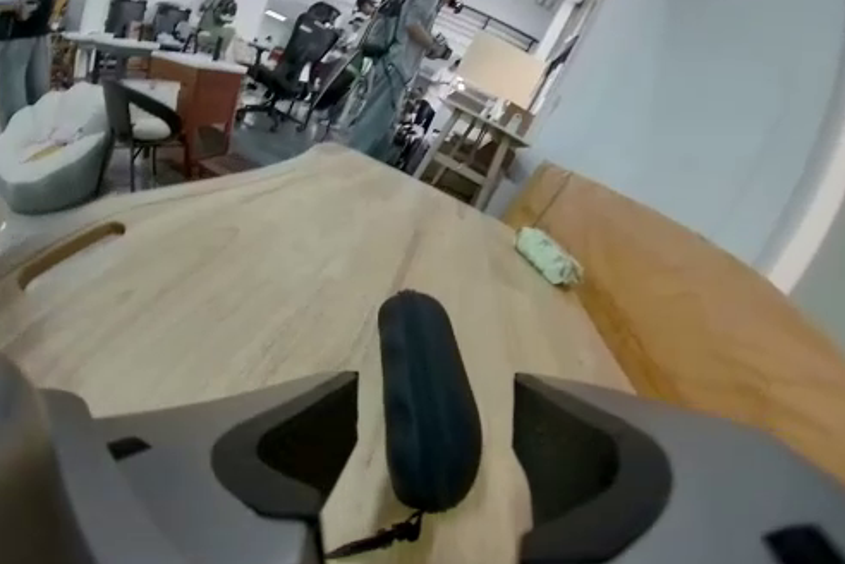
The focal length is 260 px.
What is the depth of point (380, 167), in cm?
67.6
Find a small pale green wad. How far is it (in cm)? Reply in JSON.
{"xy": [547, 257], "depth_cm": 53.0}
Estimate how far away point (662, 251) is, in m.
0.415
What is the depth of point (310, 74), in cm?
180.4
